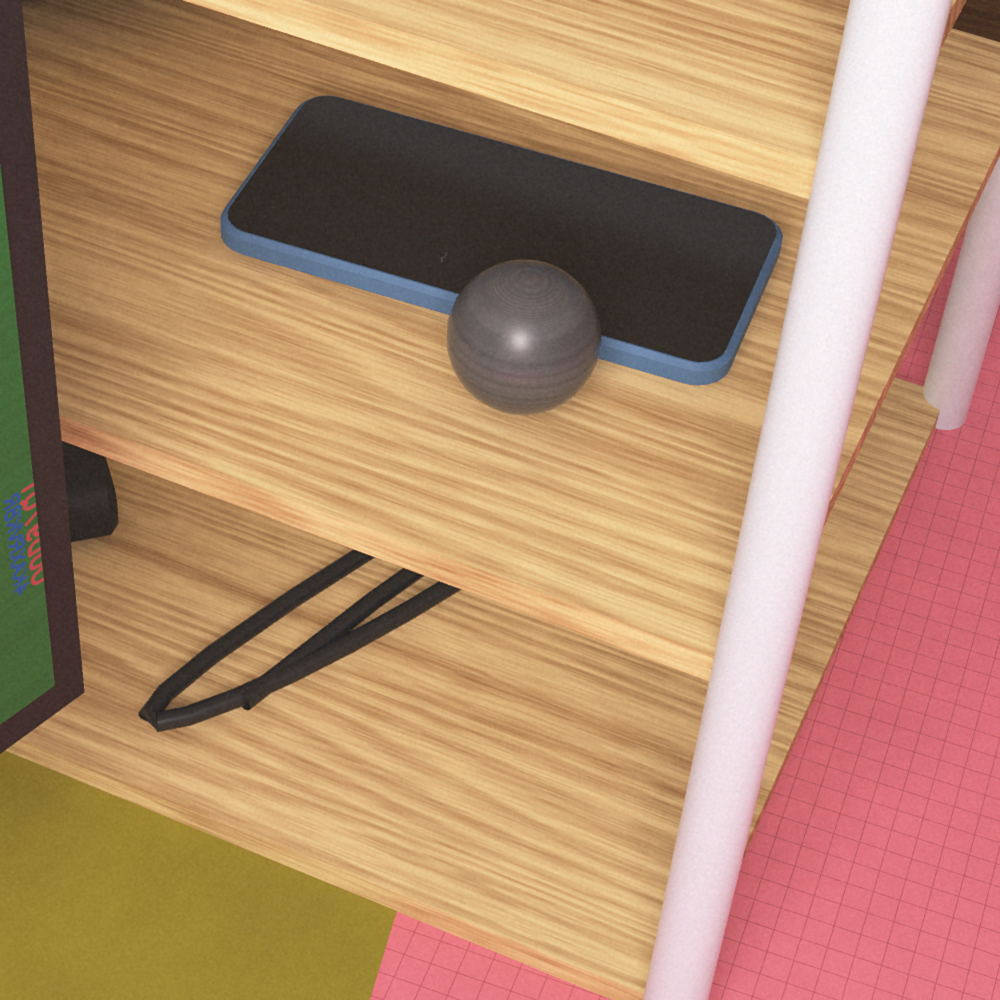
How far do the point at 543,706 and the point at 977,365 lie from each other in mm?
213

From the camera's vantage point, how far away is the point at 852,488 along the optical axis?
2.662 feet

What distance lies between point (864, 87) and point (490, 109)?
0.287m

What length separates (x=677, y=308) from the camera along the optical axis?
633 millimetres

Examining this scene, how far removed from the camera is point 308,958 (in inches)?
26.60

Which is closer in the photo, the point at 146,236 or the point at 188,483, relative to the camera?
the point at 188,483

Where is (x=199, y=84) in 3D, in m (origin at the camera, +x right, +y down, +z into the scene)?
(-0.090, -0.124, 0.701)

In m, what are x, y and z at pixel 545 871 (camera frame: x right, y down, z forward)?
(0.013, 0.109, 0.691)

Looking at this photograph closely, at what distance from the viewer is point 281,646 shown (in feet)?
2.442

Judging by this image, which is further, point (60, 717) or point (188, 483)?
point (60, 717)

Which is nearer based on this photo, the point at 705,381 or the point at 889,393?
the point at 705,381

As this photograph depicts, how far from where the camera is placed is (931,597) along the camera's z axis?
2.595 feet

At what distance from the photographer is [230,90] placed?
0.700 metres

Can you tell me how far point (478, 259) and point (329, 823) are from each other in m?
0.177

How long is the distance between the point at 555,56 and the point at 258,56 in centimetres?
26.0

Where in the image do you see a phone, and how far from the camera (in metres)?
(496,206), 0.658 metres

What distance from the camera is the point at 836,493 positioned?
0.606 meters

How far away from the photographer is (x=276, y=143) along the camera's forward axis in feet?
2.201
